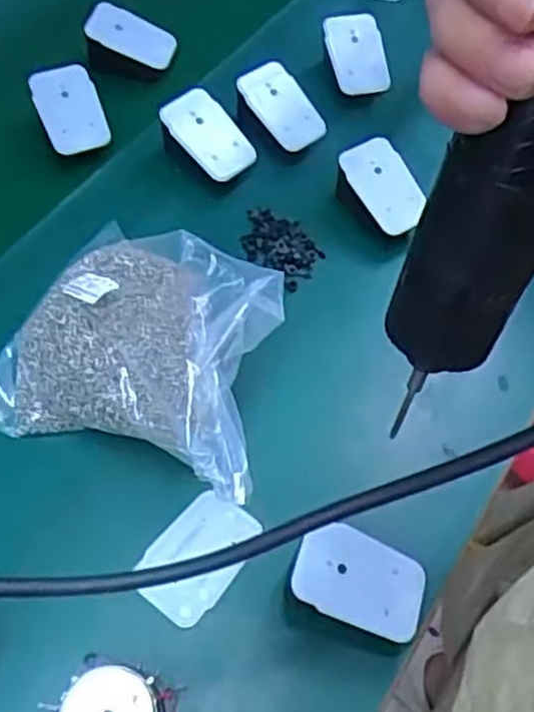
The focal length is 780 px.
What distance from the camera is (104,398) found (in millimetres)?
420

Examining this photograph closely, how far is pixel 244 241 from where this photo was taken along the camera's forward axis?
0.550 m

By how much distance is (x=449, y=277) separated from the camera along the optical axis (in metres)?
0.215

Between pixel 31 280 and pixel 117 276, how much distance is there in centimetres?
11.1

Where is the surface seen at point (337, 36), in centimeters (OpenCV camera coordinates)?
(5.7, -26.0, 62.1)

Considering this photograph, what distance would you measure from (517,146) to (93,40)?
0.503m

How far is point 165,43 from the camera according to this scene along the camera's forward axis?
627 mm

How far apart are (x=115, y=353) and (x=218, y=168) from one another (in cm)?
19.1

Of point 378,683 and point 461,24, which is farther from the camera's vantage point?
point 378,683

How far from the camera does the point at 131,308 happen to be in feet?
1.435

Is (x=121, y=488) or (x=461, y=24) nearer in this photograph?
(x=461, y=24)

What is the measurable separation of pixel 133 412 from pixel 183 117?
0.787 ft

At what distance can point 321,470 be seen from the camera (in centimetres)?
52.2

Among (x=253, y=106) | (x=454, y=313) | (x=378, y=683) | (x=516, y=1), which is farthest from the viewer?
(x=253, y=106)

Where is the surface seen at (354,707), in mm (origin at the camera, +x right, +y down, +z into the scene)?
(44, 178, 403)

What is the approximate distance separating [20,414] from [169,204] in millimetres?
193

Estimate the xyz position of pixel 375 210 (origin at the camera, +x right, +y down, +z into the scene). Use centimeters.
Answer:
(7.5, -10.2, 54.0)

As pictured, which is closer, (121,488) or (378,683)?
(378,683)

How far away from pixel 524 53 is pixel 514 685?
29.5 cm

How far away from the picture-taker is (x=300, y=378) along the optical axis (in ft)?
1.716

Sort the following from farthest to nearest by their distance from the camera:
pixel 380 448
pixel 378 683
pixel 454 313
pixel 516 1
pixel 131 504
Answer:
pixel 380 448 > pixel 131 504 > pixel 378 683 > pixel 454 313 > pixel 516 1

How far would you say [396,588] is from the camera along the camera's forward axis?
15.89 inches

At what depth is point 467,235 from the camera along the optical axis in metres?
0.207
